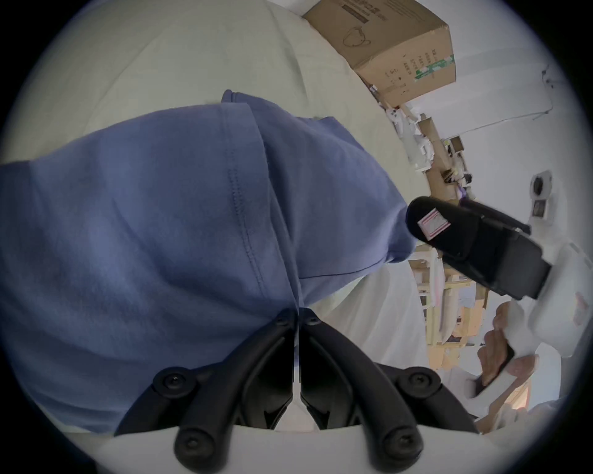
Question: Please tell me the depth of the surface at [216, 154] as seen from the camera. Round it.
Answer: It's roughly 8 cm from the lens.

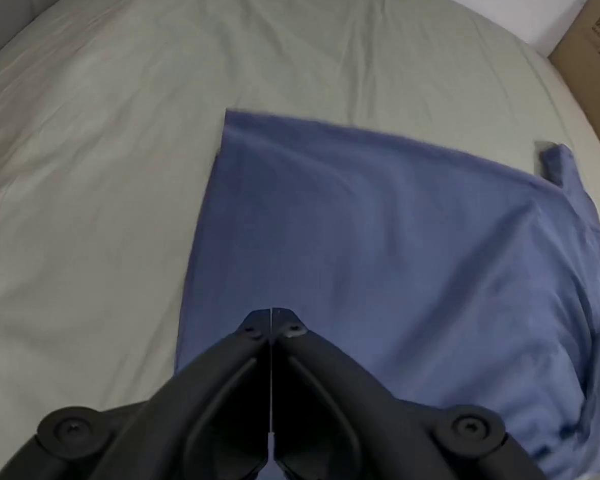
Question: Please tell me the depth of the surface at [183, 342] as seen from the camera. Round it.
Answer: It's roughly 17 cm from the lens.

